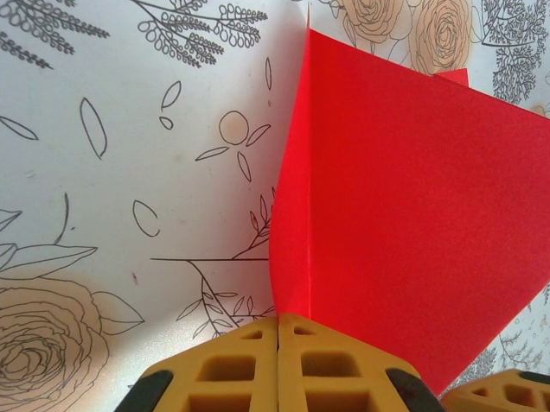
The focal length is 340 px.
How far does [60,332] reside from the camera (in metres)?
0.082

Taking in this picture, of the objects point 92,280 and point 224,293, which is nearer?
point 92,280

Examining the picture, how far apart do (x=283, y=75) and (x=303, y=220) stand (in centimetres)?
4.5

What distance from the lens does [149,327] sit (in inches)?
3.71

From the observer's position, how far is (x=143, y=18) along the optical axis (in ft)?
0.250

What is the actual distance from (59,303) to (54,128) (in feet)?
0.135

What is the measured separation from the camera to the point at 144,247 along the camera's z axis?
0.088m

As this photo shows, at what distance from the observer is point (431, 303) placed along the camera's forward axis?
0.361 feet

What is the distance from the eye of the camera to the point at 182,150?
3.47 inches

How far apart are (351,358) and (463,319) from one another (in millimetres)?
62

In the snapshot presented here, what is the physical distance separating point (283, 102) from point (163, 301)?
67mm

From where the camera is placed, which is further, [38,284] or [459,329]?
[459,329]

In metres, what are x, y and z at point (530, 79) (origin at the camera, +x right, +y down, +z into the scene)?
(0.136, -0.067, 0.181)

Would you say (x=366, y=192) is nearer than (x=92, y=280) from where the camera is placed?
No

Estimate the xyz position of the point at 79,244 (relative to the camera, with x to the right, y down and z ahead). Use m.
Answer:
(-0.046, 0.009, 0.080)

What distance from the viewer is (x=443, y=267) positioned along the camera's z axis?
0.108m

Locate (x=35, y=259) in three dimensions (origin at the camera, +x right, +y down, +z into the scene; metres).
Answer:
(-0.054, 0.012, 0.075)

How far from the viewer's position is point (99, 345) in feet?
0.288

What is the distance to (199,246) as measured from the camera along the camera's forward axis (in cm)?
9.7

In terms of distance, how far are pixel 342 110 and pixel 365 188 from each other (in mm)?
25

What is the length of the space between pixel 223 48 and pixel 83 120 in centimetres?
3.9
